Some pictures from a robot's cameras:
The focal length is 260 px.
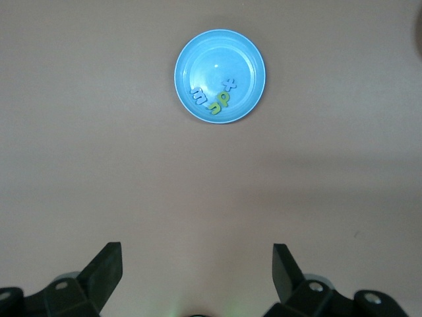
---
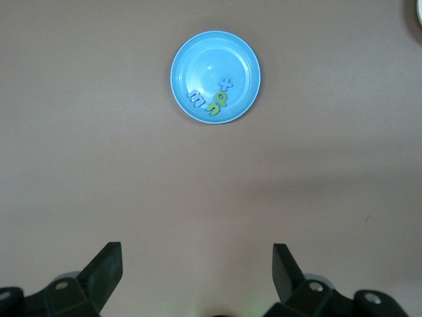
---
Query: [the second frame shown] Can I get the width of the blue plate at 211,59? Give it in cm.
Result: Roughly 20.1 cm.
